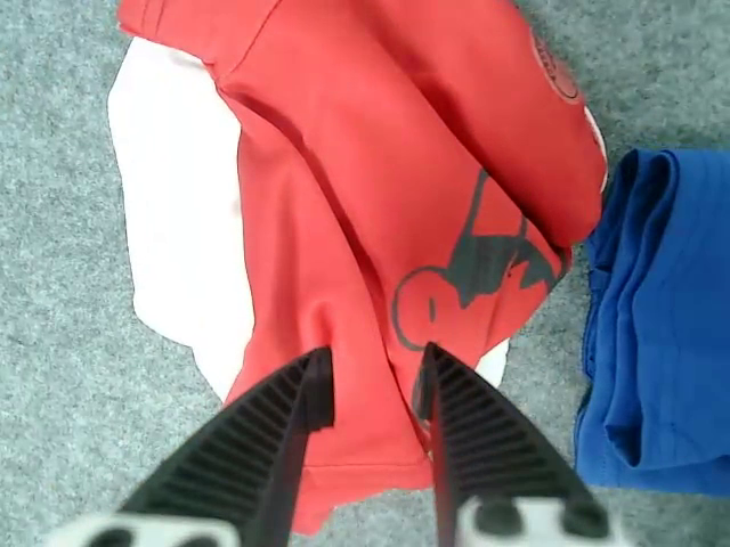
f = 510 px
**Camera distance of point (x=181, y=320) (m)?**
Depth: 0.199 m.

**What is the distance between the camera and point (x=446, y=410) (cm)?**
About 10.4 cm from the camera.

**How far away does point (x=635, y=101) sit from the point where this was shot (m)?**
About 0.221 m.

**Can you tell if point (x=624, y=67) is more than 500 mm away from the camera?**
Nope.

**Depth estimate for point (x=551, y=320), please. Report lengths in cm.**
That's 23.8 cm.

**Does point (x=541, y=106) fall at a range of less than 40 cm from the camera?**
Yep.

